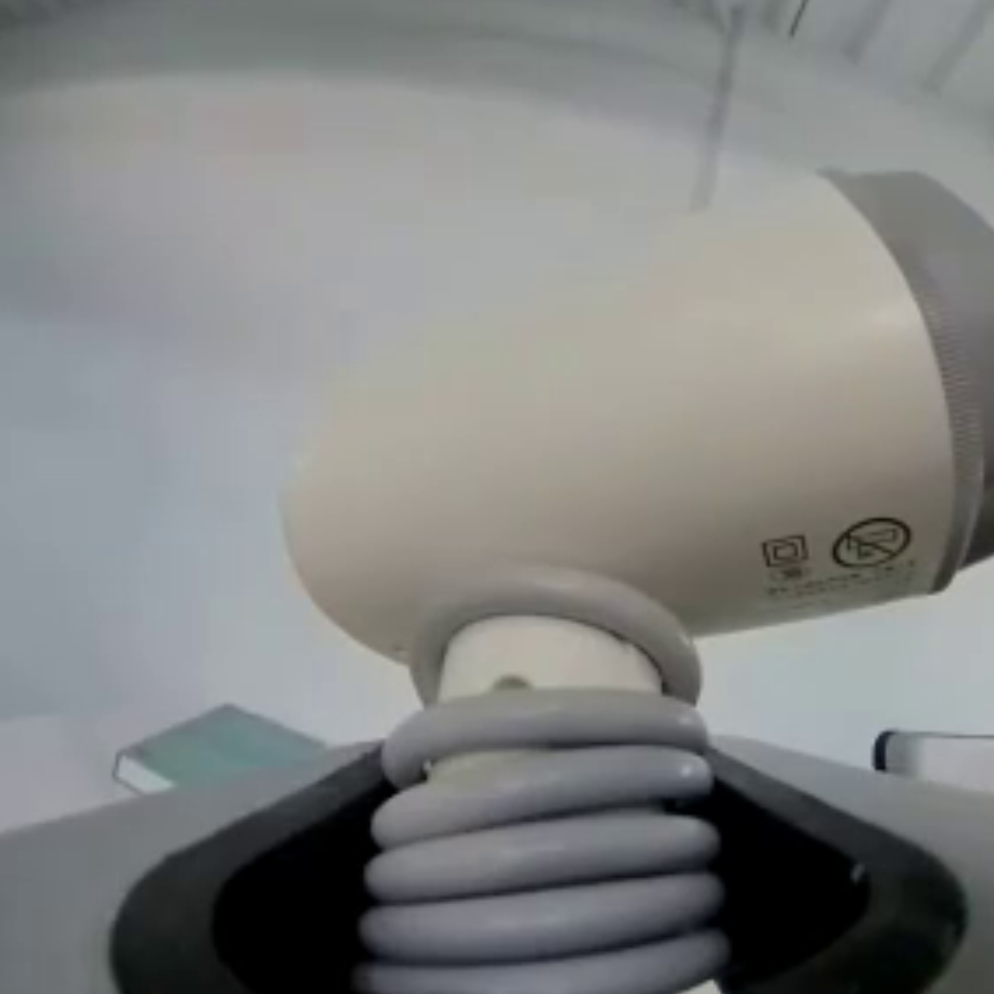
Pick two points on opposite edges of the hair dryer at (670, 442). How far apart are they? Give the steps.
Real size: about 7.9 cm
Edge pixels: (632, 259), (711, 636)
Size in pixels = sqrt((711 - 632)^2 + (636 - 259)^2) = 385 px
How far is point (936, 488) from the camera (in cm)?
8.3
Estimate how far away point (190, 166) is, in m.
1.020
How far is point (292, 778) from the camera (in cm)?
8.3
